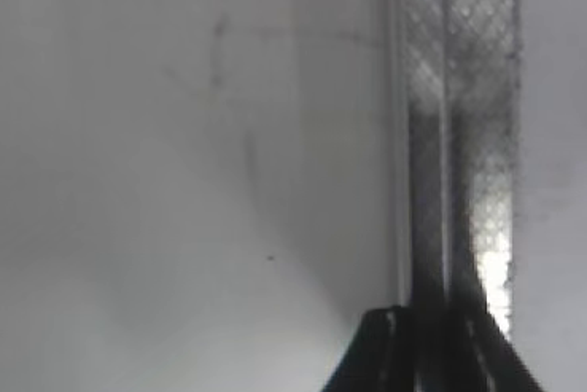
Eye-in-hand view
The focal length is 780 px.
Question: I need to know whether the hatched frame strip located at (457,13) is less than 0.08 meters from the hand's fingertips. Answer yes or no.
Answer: Yes

